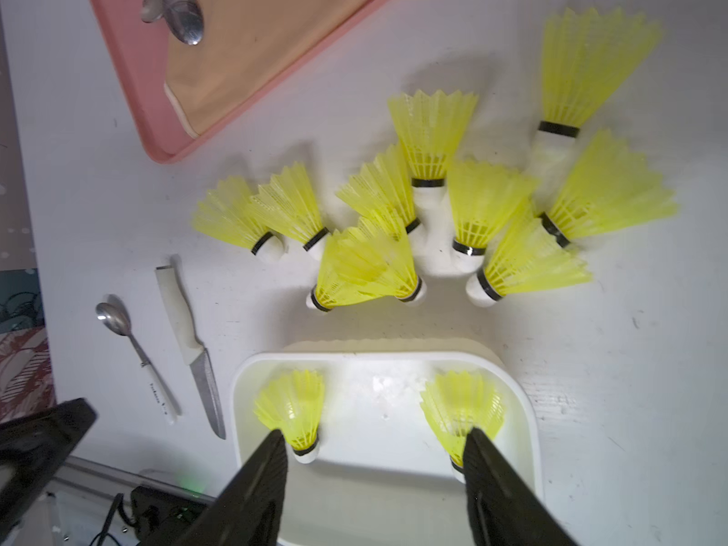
- distance camera the box located at x=384, y=463
Use a full sentence.
- Measured from the camera, the box located at x=384, y=463 is 29.2 cm away.
- From the viewpoint of this shot, is the point at x=538, y=374 under 41 cm away? (yes/no)
- Yes.
- between the point at x=247, y=478 and the point at x=543, y=118 which is further from camera
Use a full sentence.
- Comparing the point at x=247, y=478 with the point at x=543, y=118, the object at greater depth is the point at x=543, y=118.
- How far back from the lens is the point at x=445, y=235? Use a full sentence.
- The camera sees the point at x=445, y=235 at a depth of 25.5 cm.
- At what distance from the camera does the point at x=278, y=249 appear? Use a full sentence.
- In camera coordinates, the point at x=278, y=249 has a depth of 29.6 cm.
- What depth does the camera see the point at x=105, y=264 at? Use a full sentence.
- The camera sees the point at x=105, y=264 at a depth of 39.1 cm.
- Can you tell how far the point at x=610, y=369 is from the camera? Use a full sentence.
- Seen from the camera, the point at x=610, y=369 lies at a depth of 22.7 cm.
- Give me the direct distance from the point at x=247, y=478 to the box located at x=384, y=463. Use a full sentence.
- The segment joining the point at x=247, y=478 and the box located at x=384, y=463 has a length of 25.3 cm.
